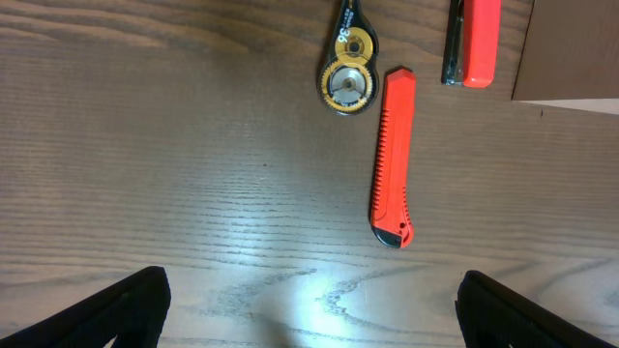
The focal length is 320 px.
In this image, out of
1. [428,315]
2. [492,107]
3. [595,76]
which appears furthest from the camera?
[428,315]

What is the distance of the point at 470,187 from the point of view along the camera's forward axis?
285mm

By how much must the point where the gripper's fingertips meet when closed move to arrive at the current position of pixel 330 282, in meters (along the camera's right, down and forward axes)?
(0.018, 0.066, 0.194)

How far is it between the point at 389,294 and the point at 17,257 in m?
0.320

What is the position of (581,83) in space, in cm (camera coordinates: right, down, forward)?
(18.2, -6.1, 20.9)

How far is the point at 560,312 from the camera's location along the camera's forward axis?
328mm

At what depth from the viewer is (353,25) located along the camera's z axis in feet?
0.763

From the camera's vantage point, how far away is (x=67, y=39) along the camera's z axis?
224mm

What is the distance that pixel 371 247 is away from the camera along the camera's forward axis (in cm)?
28.7

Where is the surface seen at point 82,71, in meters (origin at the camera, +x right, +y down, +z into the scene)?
(-0.169, -0.077, 0.230)

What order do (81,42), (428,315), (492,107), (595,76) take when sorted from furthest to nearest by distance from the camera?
(428,315) > (492,107) > (81,42) > (595,76)

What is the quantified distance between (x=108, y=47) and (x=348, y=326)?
31.1 cm

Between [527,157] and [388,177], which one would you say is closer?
[388,177]

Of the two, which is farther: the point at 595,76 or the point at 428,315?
the point at 428,315

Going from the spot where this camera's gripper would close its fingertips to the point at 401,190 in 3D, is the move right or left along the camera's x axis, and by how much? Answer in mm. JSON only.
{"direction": "right", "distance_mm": 76}

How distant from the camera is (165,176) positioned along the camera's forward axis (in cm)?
25.2

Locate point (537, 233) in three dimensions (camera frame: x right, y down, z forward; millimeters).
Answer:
(220, 57, 304)

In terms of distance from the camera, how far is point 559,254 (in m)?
0.312

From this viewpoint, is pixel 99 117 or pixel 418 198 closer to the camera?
pixel 99 117

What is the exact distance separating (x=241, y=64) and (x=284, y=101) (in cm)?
4.3

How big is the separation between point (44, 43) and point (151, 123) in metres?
0.089

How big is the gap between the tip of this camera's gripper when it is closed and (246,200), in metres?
0.178

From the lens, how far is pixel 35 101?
0.230m

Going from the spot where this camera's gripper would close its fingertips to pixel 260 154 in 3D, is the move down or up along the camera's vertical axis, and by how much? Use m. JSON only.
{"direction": "up", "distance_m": 0.050}

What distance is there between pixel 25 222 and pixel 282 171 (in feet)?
0.684

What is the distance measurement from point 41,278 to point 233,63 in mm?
239

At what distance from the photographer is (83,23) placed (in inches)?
8.79
